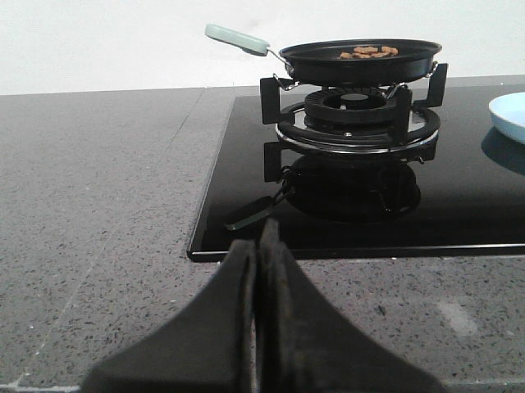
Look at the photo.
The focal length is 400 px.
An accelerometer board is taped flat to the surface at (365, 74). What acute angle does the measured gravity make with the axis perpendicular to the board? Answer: approx. 72°
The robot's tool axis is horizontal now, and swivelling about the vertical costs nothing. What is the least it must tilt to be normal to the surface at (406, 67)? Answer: approx. 11°
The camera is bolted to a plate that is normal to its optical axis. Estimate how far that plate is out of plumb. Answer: approx. 28°
